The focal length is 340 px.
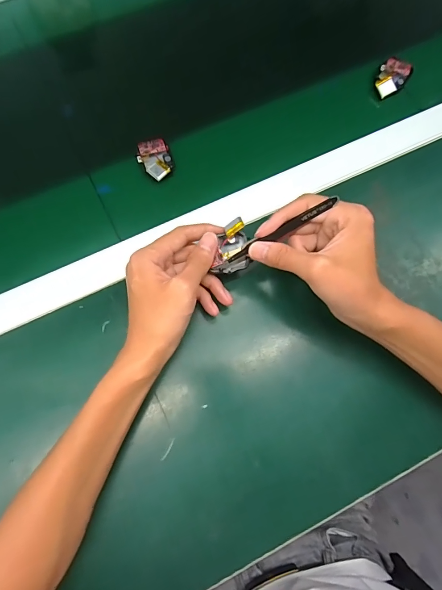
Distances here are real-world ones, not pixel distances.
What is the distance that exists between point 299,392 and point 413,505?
2.912 feet

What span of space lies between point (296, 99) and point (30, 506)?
0.598 meters

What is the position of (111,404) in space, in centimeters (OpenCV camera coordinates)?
(-8.8, 8.9, 26.8)

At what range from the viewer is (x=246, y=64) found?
1.272m

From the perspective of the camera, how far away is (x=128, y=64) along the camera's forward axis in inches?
46.28

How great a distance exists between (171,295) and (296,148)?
1.343ft

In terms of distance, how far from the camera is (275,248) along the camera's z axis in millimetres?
303

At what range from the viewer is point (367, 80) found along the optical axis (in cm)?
45.3

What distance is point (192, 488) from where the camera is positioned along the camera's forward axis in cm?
30.8

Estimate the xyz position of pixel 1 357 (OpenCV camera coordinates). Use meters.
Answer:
(-0.221, 0.064, 0.334)

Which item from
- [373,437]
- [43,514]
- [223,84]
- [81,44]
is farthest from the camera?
[223,84]

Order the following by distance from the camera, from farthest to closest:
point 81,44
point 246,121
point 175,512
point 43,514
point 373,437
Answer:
1. point 81,44
2. point 246,121
3. point 373,437
4. point 175,512
5. point 43,514

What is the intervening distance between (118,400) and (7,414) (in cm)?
13.5

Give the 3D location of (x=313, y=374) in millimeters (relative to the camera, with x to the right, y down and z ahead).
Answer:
(95, 83, 348)

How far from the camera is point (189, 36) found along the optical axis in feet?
3.914

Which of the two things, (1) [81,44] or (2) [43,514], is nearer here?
(2) [43,514]

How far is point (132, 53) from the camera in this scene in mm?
1152

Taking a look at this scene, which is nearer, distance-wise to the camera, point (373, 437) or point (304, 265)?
point (304, 265)

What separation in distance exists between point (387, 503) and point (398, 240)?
0.904 m

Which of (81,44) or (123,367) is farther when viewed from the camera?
(81,44)

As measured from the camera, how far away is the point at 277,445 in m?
0.326

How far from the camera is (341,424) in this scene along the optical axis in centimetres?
33.6

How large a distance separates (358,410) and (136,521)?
0.236 meters
